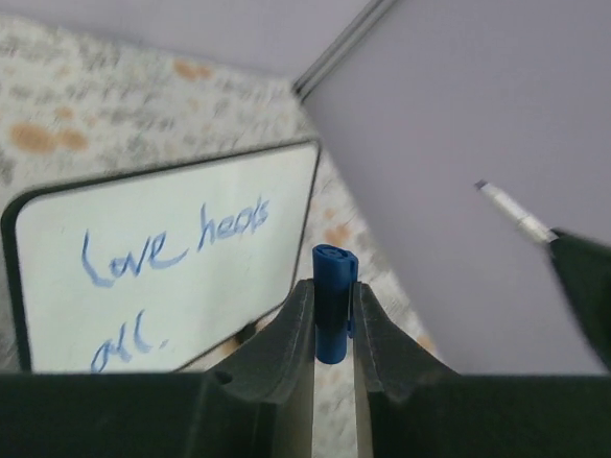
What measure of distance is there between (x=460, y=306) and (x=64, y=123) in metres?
0.67

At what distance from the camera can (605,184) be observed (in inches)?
24.82

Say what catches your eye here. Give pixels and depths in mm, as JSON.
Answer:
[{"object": "blue pen cap", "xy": [333, 288], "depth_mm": 140}]

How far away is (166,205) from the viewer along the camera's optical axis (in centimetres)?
33.9

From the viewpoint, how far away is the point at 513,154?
0.71 meters

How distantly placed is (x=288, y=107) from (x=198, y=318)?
1.805 feet

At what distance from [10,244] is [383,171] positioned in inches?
27.58

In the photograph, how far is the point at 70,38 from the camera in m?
0.60

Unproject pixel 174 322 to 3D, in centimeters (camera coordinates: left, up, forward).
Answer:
(11.3, -8.2, 40.1)

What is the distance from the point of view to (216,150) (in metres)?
0.67

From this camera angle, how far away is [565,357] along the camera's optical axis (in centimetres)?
69.0

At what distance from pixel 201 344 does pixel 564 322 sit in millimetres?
573

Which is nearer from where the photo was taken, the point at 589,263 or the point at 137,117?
the point at 589,263

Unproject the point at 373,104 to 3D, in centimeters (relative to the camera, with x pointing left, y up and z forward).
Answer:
(-13.4, 24.3, 87.2)

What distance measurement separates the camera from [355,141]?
0.91 m

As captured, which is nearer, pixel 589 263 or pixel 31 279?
pixel 589 263

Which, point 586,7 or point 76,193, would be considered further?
point 586,7

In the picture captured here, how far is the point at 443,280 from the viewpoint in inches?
32.08
